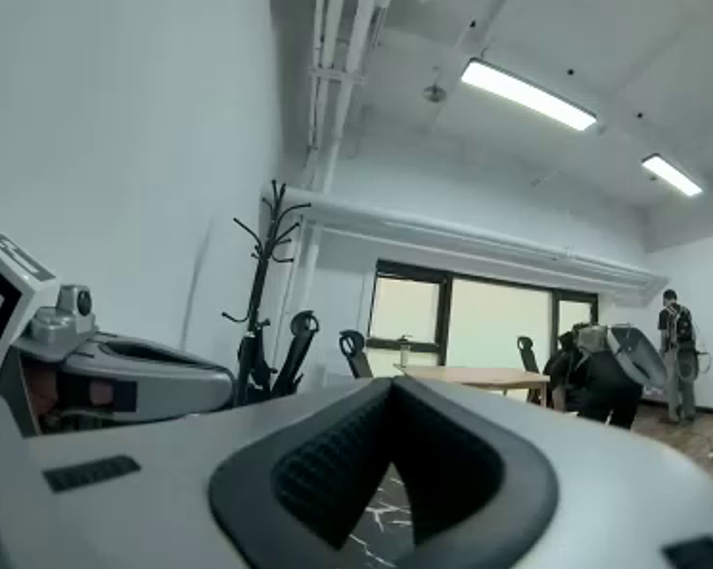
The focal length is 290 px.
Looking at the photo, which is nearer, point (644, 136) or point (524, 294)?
point (644, 136)

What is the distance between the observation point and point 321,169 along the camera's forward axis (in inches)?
102.24

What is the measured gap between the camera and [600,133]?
6.796 feet

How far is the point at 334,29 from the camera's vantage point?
4.558 ft

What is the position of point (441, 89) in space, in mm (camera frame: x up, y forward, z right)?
(1550, 1895, 655)

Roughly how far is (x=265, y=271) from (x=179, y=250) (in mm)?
413

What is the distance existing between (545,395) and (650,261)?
332.1cm

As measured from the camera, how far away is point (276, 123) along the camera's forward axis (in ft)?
7.308

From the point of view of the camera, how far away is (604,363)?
1.260 meters

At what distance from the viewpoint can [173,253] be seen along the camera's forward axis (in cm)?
113.9

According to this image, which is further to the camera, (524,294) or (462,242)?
(524,294)

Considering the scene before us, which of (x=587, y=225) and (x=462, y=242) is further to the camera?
(x=587, y=225)

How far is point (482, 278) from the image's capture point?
3.337m

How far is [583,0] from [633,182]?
2.886 m

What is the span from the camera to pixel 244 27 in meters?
1.055

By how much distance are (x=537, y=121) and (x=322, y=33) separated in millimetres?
2349

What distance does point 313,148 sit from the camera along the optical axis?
103.58 inches

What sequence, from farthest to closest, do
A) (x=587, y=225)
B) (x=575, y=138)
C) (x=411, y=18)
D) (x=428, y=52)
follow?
1. (x=587, y=225)
2. (x=575, y=138)
3. (x=428, y=52)
4. (x=411, y=18)

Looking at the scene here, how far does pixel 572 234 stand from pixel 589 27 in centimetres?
254.8

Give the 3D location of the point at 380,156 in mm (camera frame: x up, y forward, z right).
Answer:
(1367, 2863, 237)

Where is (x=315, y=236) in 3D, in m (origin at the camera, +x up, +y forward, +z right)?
(0.443, 2.676, -0.391)

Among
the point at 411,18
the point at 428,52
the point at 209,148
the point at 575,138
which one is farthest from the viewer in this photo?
the point at 575,138

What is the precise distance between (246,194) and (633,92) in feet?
11.892
